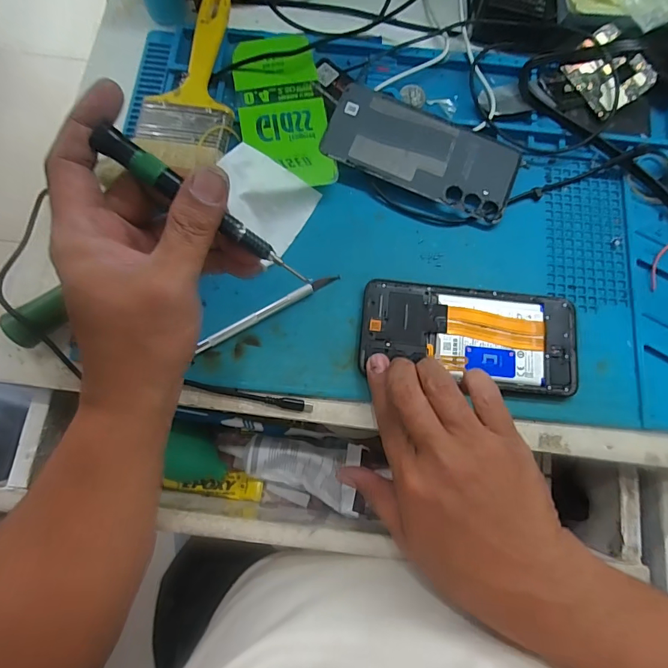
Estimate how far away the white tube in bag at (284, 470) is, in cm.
37.2
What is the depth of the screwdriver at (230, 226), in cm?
23.2
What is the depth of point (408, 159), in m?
0.346
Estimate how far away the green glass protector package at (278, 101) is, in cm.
35.1
